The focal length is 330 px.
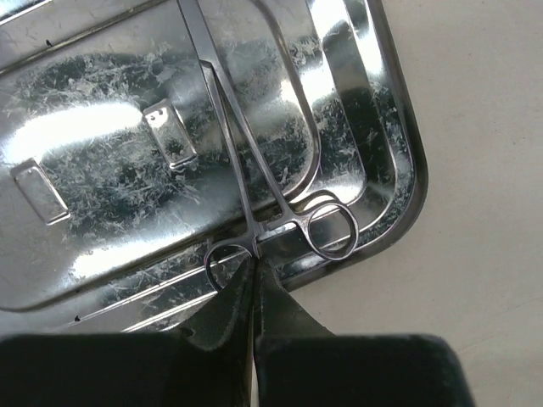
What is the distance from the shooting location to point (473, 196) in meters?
0.152

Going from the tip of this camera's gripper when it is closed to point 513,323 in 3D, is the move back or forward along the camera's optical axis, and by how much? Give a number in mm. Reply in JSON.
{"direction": "forward", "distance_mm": 26}

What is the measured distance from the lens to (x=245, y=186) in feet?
0.466

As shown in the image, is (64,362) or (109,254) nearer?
(64,362)

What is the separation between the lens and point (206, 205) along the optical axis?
0.470 feet

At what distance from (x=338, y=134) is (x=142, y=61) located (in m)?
0.083

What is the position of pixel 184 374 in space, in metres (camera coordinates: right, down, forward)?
(-0.010, 0.019, 0.036)

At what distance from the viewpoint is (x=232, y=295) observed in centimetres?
9.7

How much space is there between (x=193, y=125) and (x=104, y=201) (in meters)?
0.050

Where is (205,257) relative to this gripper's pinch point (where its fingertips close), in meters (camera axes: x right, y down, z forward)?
(-0.024, -0.001, 0.002)

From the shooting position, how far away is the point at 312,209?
0.146 m

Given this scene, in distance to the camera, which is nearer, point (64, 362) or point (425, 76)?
point (64, 362)

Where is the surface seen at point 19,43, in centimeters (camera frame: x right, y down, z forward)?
(-9.6, -6.0, 12.1)

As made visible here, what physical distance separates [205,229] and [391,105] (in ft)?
0.313

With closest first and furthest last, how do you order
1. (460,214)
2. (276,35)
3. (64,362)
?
(64,362) < (276,35) < (460,214)

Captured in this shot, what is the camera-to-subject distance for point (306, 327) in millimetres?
74

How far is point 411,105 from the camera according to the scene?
13.6 cm

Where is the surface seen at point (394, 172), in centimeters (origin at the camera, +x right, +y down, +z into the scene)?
(5.2, -1.5, 14.5)

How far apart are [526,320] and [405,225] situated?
3.73 inches

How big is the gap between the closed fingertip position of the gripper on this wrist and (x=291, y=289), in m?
0.022

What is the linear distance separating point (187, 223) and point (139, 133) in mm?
42

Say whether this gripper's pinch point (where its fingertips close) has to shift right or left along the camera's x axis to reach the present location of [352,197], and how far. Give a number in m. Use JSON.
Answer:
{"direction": "right", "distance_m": 0.042}

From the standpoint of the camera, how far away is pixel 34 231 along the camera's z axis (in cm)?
14.1

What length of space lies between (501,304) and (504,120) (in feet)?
0.311

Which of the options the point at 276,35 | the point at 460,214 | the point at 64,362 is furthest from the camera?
the point at 460,214

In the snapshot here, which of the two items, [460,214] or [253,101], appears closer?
[253,101]

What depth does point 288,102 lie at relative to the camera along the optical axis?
135 millimetres
